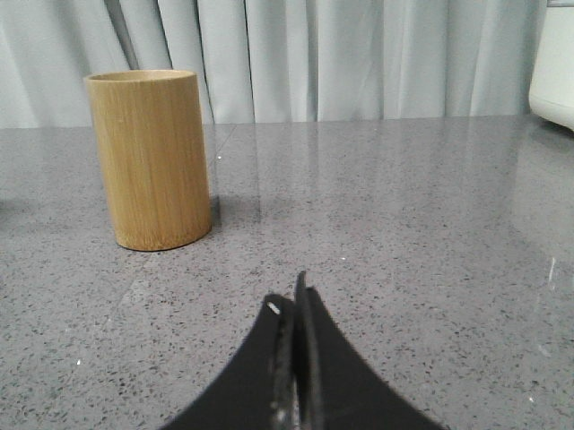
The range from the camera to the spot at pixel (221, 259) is 33.3 cm.
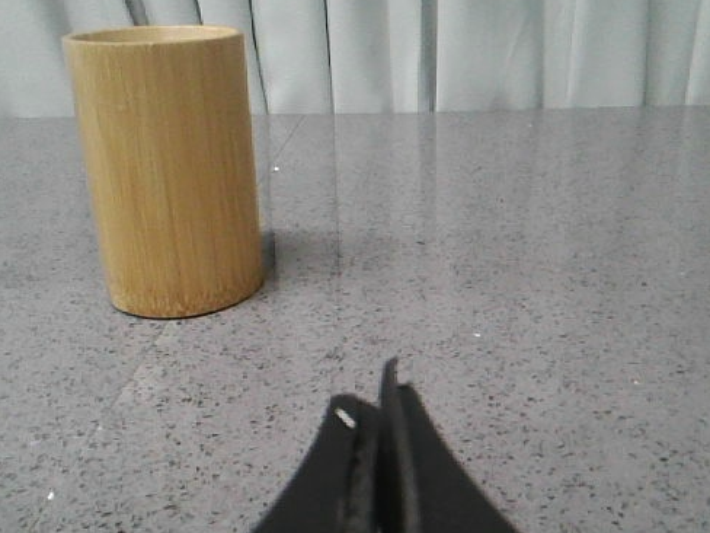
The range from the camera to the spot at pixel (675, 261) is 39.0 cm.
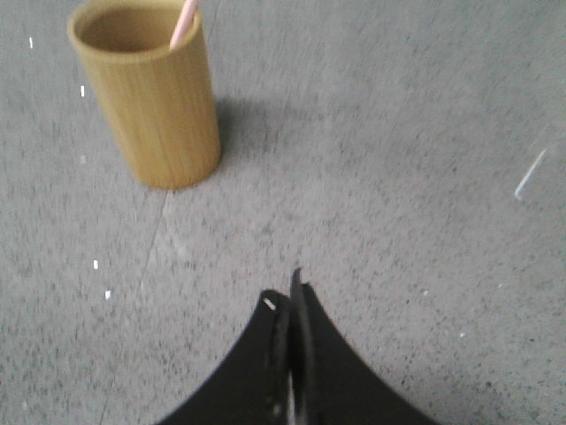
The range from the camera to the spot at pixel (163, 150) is 31.7 cm.
